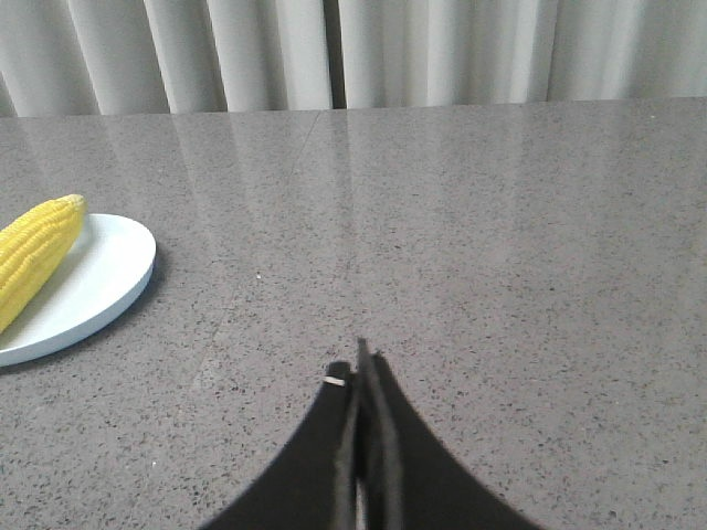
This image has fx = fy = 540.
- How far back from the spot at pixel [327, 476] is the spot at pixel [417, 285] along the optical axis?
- Approximately 33.8cm
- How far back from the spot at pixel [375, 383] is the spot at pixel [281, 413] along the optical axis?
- Approximately 21.6cm
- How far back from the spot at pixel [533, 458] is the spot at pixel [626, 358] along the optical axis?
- Approximately 5.4cm
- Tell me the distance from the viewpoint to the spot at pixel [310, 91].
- Approximately 75.7cm
